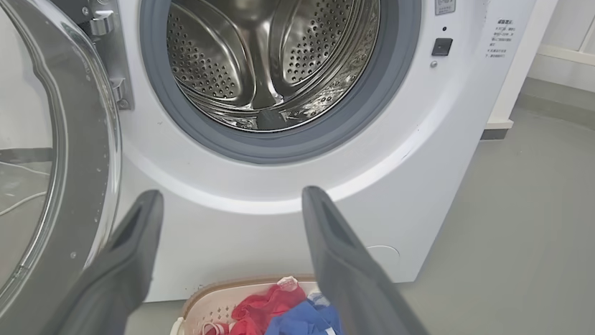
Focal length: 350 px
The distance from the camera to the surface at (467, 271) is 0.825 m.
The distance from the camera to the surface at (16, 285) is 0.275 m.
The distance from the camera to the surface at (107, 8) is 0.366 m.
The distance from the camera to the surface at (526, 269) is 0.850 m.
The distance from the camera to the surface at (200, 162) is 0.497 m.
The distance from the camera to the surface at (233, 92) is 0.841 m.
